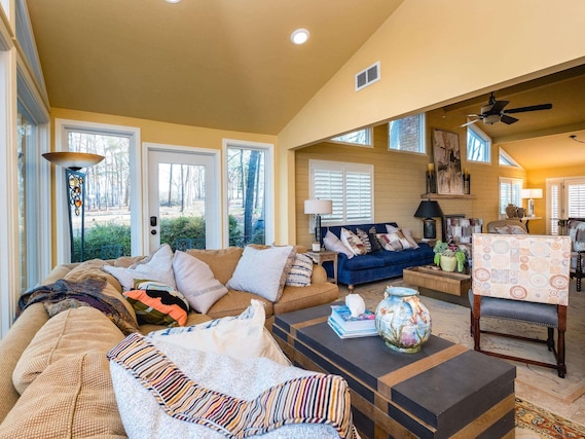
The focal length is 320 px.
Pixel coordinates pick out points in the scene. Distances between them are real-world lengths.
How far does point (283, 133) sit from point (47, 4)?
2968 millimetres

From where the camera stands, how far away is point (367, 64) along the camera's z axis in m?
3.62

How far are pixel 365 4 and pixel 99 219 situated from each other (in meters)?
3.78

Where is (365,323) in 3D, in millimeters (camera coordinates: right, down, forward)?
(399, 566, 1735)

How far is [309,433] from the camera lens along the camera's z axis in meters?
0.52

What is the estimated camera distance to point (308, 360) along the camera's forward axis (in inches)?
66.4

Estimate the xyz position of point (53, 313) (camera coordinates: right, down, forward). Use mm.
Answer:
(-1012, 397, 1347)

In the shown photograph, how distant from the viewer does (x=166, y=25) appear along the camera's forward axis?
2.95 meters

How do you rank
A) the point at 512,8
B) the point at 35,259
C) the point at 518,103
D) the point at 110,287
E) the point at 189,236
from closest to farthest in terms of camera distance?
1. the point at 110,287
2. the point at 512,8
3. the point at 35,259
4. the point at 189,236
5. the point at 518,103

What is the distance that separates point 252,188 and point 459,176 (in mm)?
5158

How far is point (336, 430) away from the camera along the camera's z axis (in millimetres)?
521

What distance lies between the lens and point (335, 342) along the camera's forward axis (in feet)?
5.40

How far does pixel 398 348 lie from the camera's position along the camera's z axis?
4.98 ft

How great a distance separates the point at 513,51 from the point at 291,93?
8.21 feet

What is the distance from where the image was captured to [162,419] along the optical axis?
0.62 metres

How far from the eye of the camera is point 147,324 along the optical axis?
2003mm

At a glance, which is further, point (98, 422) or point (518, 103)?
point (518, 103)

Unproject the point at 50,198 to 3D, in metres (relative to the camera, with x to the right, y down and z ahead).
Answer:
(-2.55, -0.22, 3.35)

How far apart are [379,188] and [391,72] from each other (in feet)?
10.3

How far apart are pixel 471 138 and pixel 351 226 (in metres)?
4.73

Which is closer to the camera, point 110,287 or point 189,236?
point 110,287

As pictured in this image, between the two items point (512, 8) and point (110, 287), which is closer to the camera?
point (110, 287)

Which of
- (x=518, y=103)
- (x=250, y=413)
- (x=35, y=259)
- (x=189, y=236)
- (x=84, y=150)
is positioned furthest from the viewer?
(x=518, y=103)
